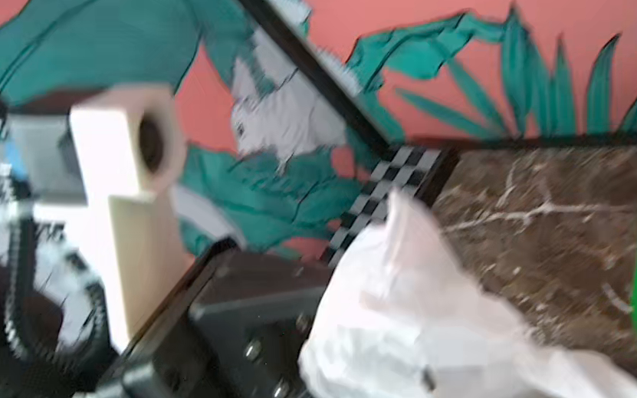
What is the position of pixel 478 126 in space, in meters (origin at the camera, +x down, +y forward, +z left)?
(-0.099, 0.785, -0.246)

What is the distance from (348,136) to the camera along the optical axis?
37.63 inches

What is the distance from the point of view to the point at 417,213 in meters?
0.160

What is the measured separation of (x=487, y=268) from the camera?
631mm

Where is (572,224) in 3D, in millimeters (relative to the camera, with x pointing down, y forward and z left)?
(29, 583, -298)

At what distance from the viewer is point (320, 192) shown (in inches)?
36.26

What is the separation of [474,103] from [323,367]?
67.0 centimetres

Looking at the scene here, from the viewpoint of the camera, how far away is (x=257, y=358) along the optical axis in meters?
0.196

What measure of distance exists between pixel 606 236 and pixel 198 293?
1.635ft

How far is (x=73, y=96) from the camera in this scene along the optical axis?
0.187m

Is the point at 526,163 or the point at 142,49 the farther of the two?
the point at 142,49

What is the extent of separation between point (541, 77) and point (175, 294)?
0.578 m

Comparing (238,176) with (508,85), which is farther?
(238,176)

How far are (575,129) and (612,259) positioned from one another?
0.215 metres

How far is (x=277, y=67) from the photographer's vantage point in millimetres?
876

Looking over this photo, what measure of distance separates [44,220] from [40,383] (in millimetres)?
74

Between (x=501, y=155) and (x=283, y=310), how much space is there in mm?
614

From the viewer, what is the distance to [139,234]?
200mm

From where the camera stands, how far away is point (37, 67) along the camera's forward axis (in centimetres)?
68.2

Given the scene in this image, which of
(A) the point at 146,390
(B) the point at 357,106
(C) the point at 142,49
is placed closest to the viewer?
(A) the point at 146,390

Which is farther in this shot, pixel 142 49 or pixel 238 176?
pixel 238 176

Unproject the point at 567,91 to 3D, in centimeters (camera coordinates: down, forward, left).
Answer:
(-12.1, 64.1, -31.2)

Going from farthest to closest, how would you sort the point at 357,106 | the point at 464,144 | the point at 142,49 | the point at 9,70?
the point at 357,106, the point at 464,144, the point at 142,49, the point at 9,70
